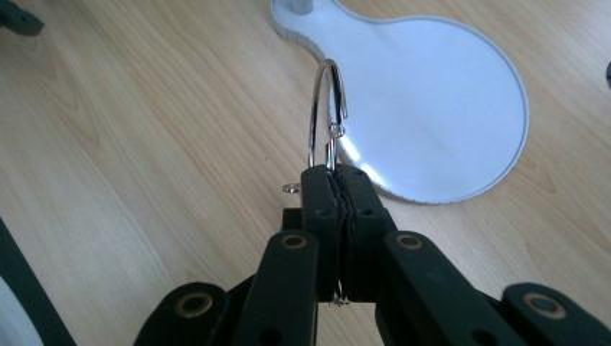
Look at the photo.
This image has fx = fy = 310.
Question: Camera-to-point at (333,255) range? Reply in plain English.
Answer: 81 millimeters from the camera.

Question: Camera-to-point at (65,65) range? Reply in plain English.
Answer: 289 millimeters from the camera.

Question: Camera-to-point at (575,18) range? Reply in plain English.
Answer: 294 millimeters from the camera.

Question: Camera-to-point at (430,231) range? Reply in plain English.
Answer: 258 millimeters from the camera.

